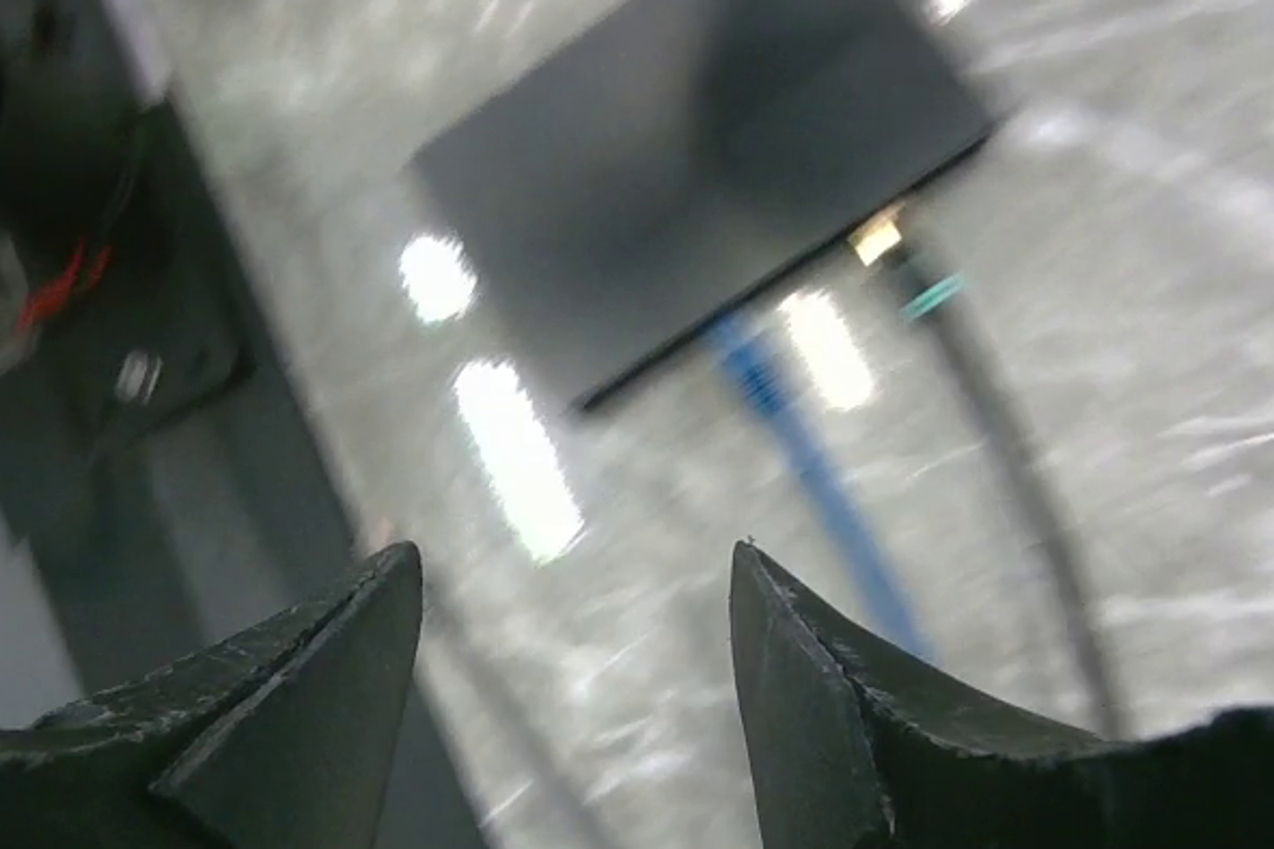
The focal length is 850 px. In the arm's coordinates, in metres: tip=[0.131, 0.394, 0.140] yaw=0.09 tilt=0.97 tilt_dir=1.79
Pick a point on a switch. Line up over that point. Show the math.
Switch: at (703, 154)
Going straight down, the gripper lands at: (661, 549)
Gap right in the image ≈ 0.016 m
Gap up in the image ≈ 0.121 m
Image right, in the arm's axes = (cos(yaw), sin(yaw)) = (cos(0.09), sin(0.09)) = (0.996, 0.090)
Image up, in the arm's axes = (-sin(yaw), cos(yaw)) = (-0.090, 0.996)
Move = gap right · image right + gap up · image up = 0.016 · (0.996, 0.090) + 0.121 · (-0.090, 0.996) = (0.005, 0.122) m
Target = tip + move = (0.131, 0.394) + (0.005, 0.122) = (0.136, 0.516) m
Distance to move = √(0.005² + 0.122²) = 0.122 m
Lined up before moving (within 0.02 m)? 0.122 ≥ 0.02, so no
